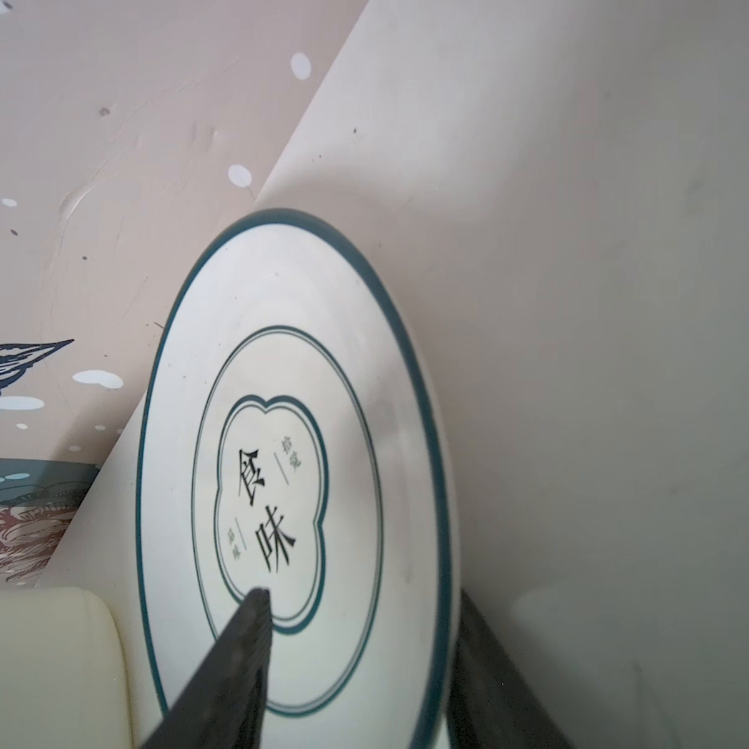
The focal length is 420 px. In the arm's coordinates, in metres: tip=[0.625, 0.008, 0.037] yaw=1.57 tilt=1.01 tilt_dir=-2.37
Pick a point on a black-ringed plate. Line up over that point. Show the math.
Black-ringed plate: at (298, 454)
Going straight down, the gripper lands at: (399, 595)
Offset right in the image ≈ -0.043 m
Offset up in the image ≈ 0.032 m
Image right, in the arm's axes = (cos(yaw), sin(yaw)) = (cos(1.57), sin(1.57)) = (0.001, 1.000)
Image up, in the arm's axes = (-sin(yaw), cos(yaw)) = (-1.000, 0.001)
Move = offset right * image right + offset up * image up = -0.043 * (0.001, 1.000) + 0.032 * (-1.000, 0.001) = (-0.032, -0.043) m
Target = tip + move = (0.625, 0.008) + (-0.032, -0.043) = (0.593, -0.035) m
Length of the move = sqrt((-0.032)^2 + (-0.043)^2) = 0.054 m
Lined up before moving (within 0.02 m)? 0.054 >= 0.02, so no
